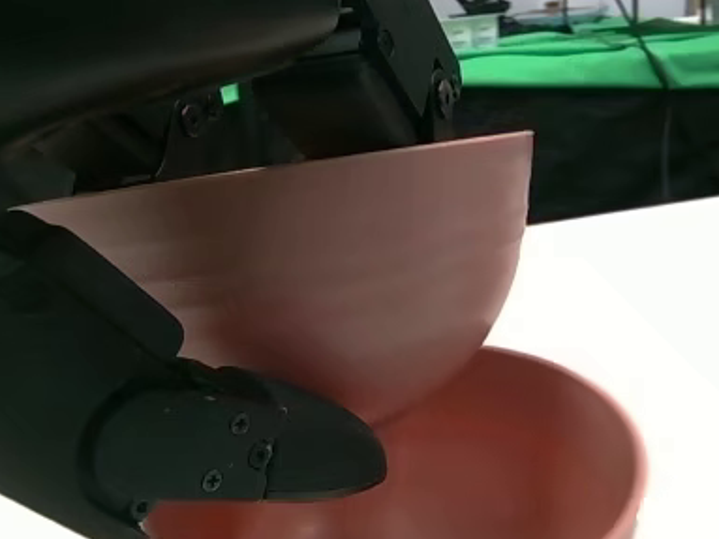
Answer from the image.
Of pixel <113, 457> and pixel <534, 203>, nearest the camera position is pixel <113, 457>.
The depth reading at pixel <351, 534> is 0.236 meters.
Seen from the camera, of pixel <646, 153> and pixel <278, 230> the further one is pixel <646, 153>.
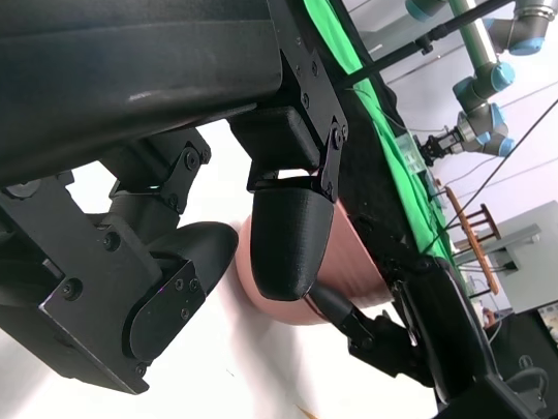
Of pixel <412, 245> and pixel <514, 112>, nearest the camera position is pixel <412, 245>.
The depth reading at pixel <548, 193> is 2.249 meters.
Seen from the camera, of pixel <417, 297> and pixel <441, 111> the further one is pixel <441, 111>.
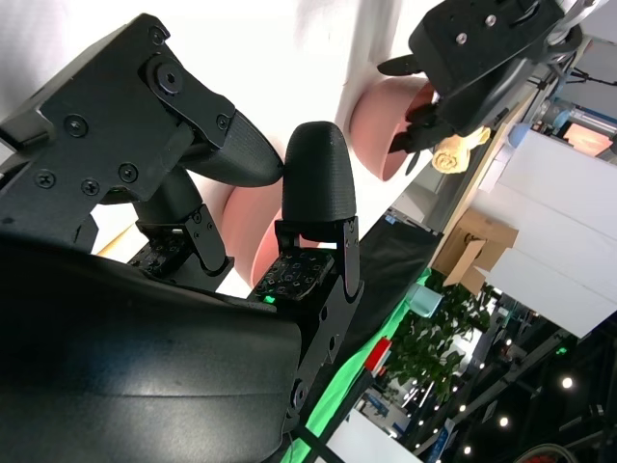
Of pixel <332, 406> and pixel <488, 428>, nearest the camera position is pixel <332, 406>.
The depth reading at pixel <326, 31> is 0.294 meters.
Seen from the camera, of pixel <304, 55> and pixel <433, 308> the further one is pixel <433, 308>.
